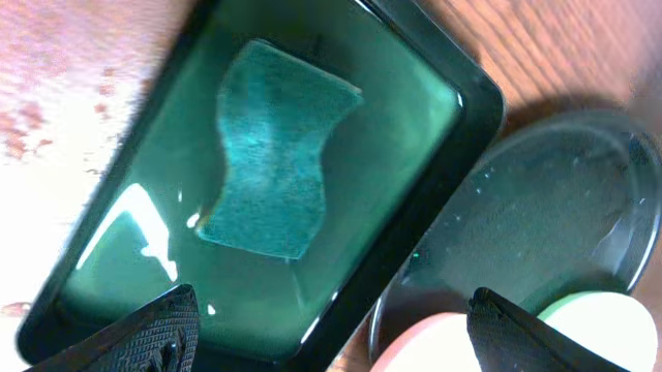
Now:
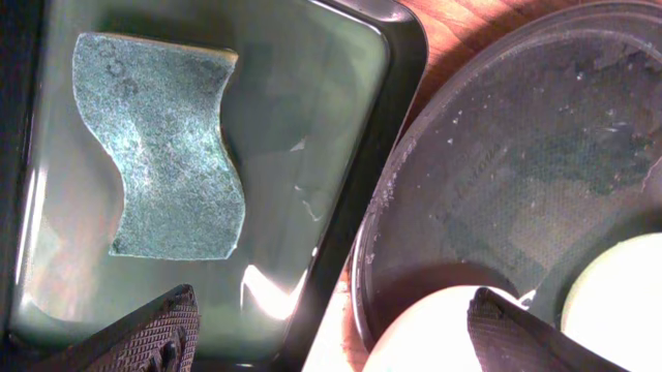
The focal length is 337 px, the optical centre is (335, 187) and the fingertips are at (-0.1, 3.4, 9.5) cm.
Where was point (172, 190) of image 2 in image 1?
[276, 190]
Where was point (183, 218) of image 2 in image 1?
[274, 216]
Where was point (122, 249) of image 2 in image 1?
[211, 234]
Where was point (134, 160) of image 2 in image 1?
[254, 157]
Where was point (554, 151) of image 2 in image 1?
[545, 214]
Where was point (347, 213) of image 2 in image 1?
[398, 234]
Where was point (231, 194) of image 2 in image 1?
[317, 203]
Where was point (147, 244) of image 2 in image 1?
[235, 234]
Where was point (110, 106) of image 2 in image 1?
[254, 108]
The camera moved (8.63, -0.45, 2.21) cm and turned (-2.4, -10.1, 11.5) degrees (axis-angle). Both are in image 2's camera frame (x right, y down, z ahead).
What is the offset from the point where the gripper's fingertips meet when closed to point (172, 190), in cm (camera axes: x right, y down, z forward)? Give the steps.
Match in image 1: (276, 190)
Lens distortion: small
Corrected for the turn = (276, 190) rotated by (2.4, 10.1, -11.5) degrees = (336, 182)
Parallax in x = 336 - 172 = 164 px
Pixels from centre = 336 - 335 = 1 px
Depth = (focal length · move right - pixels from centre · move ahead) / parallax = (337 · 8.63 - 1 · 2.21) / 164 = (2908.31 - 2.21) / 164 = 2906.1 / 164 = 17.7 cm
Right of the camera = (x - centre x) · depth / focal length = (172 - 335) · 17.7 / 337 = -8.6 cm
Down from the camera = (y - centre y) · depth / focal length = (190 - 187) · 17.7 / 337 = 0.2 cm
Offset = (right, down, depth) - fingertips = (-8.6, 0.2, 17.7) - (-0.1, 3.4, 9.5) = (-8.5, -3.2, 8.2) cm
Between the fingers? no
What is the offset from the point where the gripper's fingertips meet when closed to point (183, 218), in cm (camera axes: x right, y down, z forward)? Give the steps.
Match in image 1: (274, 216)
Lens distortion: small
Corrected for the turn = (274, 216) rotated by (2.4, 10.1, -11.5) degrees = (339, 207)
Parallax in x = 339 - 183 = 156 px
Pixels from centre = 339 - 335 = 4 px
Depth = (focal length · move right - pixels from centre · move ahead) / parallax = (337 · 8.63 - 4 · 2.21) / 156 = (2908.31 - 8.84) / 156 = 2899.47 / 156 = 18.6 cm
Right of the camera = (x - centre x) · depth / focal length = (183 - 335) · 18.6 / 337 = -8.4 cm
Down from the camera = (y - centre y) · depth / focal length = (218 - 187) · 18.6 / 337 = 1.7 cm
Offset = (right, down, depth) - fingertips = (-8.4, 1.7, 18.6) - (-0.1, 3.4, 9.5) = (-8.3, -1.7, 9.1) cm
Between the fingers? no
